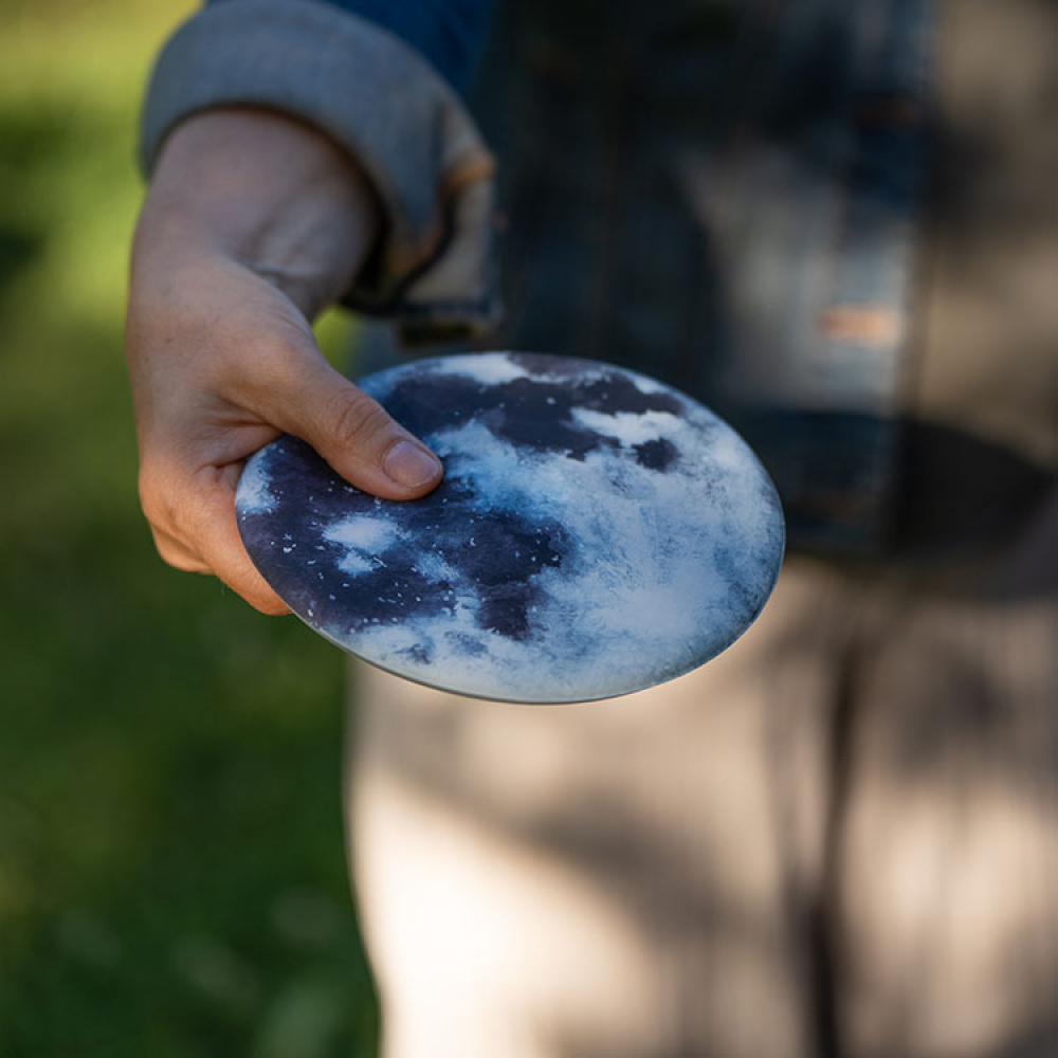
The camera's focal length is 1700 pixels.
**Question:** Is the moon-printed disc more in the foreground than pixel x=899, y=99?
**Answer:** yes

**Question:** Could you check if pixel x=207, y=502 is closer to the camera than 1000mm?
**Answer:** yes

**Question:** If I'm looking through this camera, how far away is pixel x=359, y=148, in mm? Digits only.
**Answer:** 622

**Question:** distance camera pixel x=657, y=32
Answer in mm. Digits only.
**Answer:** 742

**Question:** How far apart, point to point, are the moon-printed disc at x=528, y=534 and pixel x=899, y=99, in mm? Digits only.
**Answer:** 312

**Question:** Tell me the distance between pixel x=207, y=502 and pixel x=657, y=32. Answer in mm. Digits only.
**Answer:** 317

